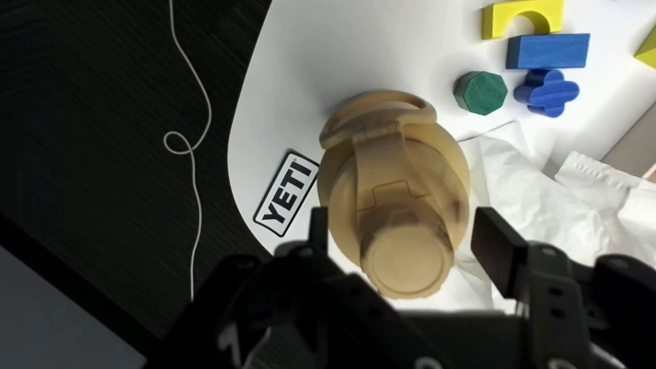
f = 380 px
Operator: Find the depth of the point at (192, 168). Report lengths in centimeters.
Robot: That's 133.3 centimeters.
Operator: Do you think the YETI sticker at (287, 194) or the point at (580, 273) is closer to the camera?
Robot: The point at (580, 273) sits closer.
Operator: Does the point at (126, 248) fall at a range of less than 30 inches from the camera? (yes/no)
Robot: no
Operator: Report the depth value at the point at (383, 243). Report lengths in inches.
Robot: Roughly 6.3 inches from the viewpoint.
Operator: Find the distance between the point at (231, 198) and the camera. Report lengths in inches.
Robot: Its depth is about 53.8 inches.
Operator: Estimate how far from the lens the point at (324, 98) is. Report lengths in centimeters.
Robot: I'd say 40.2 centimeters.
